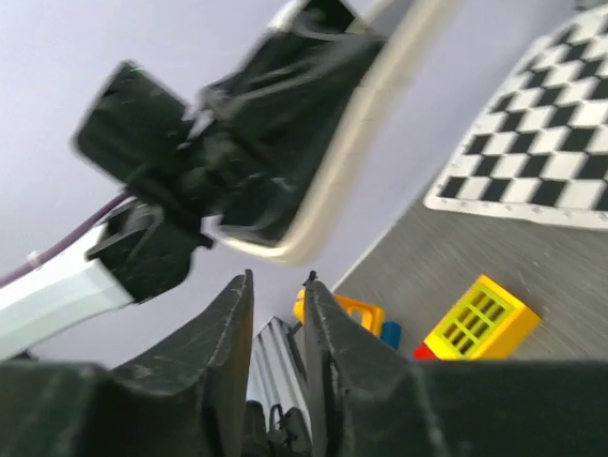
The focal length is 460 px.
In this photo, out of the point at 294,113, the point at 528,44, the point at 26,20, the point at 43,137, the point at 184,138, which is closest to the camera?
the point at 294,113

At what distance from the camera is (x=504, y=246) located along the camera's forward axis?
0.537 meters

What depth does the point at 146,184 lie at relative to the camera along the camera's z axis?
1.044 feet

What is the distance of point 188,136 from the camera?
1.037 ft

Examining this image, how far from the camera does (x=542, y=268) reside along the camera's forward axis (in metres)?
0.485

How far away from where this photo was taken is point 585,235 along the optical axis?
471mm

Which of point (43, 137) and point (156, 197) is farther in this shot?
point (43, 137)

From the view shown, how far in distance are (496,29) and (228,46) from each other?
0.416m

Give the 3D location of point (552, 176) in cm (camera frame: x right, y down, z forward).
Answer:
(28.6, -6.0, 54.2)

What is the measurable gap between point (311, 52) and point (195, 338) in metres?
0.185

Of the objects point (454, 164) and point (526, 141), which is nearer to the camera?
point (526, 141)

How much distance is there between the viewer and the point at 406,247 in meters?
0.672

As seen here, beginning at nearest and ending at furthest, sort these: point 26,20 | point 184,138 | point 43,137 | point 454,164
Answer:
point 184,138
point 26,20
point 43,137
point 454,164

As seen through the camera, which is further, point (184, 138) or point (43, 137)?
point (43, 137)

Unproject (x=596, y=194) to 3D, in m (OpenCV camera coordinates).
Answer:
(0.300, -0.035, 0.484)

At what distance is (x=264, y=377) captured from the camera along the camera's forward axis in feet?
2.489

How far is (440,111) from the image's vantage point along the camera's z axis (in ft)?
2.491

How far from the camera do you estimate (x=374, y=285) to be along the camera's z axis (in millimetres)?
680

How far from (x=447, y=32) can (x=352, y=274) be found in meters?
0.396

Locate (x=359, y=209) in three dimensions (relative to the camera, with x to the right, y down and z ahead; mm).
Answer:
(93, -33, 792)

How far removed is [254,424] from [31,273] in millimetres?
294

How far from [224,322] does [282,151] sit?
151 millimetres

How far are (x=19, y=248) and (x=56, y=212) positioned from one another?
8.1cm
